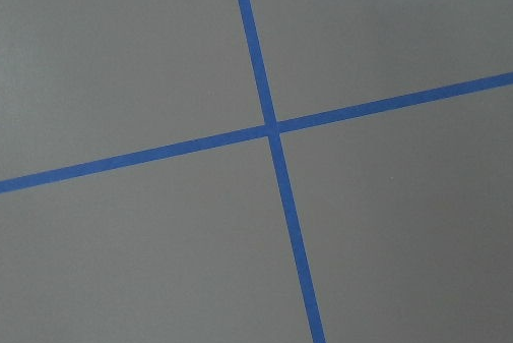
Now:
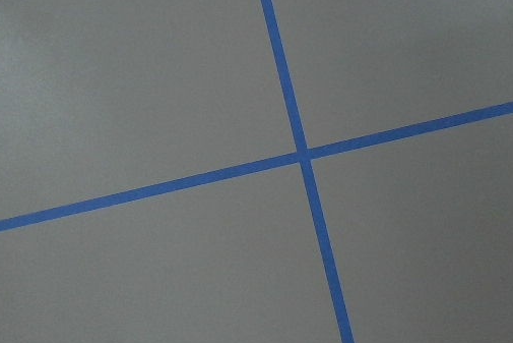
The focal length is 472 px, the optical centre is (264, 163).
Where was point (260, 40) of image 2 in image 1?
[227, 1]
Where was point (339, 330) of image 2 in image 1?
[307, 316]
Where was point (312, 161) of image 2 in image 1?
[281, 135]
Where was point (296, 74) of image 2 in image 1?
[265, 40]
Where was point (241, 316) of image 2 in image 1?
[201, 301]
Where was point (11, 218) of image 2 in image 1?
out of view
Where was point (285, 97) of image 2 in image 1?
[254, 64]
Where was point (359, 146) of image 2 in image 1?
[332, 119]
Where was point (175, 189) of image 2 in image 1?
[130, 164]
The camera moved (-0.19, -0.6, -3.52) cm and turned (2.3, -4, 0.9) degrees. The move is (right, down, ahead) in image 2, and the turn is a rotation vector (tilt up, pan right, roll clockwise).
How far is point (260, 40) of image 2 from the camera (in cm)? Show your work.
Match in image 1: (227, 1)
Lens distortion: small
Without the rotation = (227, 1) rotated by (-2.3, 4, -0.9) degrees = (258, 23)
Disparity in y = 23 - 40 = -17 px
Pixels from centre = 23 - 163 = -140 px
Depth = (focal length × move down - pixels from centre × move ahead) / disparity = (472 × (-0.6) - (-140) × (-3.52)) / (-17) = (-283.2 - 492.8) / (-17) = -776 / (-17) = 45.6 cm
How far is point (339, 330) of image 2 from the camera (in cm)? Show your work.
Match in image 1: (307, 316)
Lens distortion: small
Without the rotation = (307, 316) rotated by (-2.3, 4, -0.9) degrees = (344, 338)
Disparity in y = 338 - 330 = 8 px, too small to triangulate
Depth ≈ 41.2 cm
